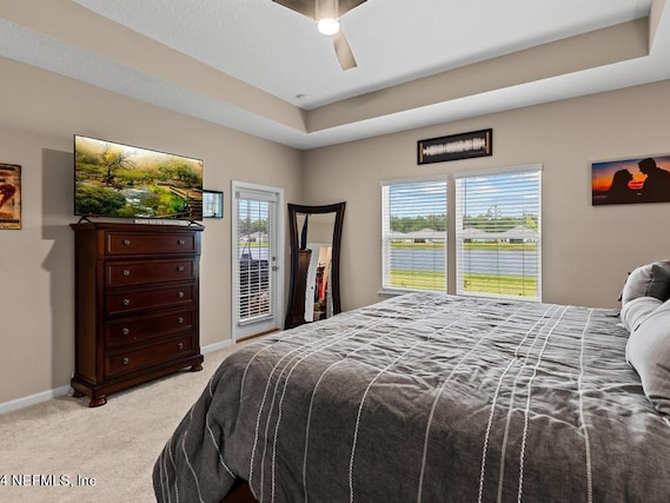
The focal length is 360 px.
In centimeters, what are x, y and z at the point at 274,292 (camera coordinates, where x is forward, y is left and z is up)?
(526, 86, -59)

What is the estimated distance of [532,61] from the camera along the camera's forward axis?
3.16 m

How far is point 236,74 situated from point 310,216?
219 cm

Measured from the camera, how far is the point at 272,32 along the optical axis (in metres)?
2.93

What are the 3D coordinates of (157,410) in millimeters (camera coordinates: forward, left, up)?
(2805, 1364, -1220)

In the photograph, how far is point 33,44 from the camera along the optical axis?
2.56 metres

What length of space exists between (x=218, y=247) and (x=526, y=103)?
147 inches

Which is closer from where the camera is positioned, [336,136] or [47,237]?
[47,237]

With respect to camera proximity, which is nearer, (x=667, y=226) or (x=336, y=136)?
(x=667, y=226)

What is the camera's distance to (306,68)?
11.6 feet

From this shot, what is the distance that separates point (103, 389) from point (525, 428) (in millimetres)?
3106

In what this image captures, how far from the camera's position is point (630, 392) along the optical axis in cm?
108

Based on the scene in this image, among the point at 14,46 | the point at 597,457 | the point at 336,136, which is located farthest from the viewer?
the point at 336,136

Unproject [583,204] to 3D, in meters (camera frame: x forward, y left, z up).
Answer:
(3.50, -2.41, 0.46)

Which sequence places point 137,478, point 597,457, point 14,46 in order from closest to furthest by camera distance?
point 597,457 → point 137,478 → point 14,46

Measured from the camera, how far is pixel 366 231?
4.93 meters

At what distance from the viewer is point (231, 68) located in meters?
3.53

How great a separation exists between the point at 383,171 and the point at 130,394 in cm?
366

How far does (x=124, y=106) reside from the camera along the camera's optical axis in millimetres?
3472

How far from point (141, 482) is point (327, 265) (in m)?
3.49

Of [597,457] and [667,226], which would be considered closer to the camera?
[597,457]

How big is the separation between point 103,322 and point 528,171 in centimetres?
421

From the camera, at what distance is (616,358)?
4.60 feet
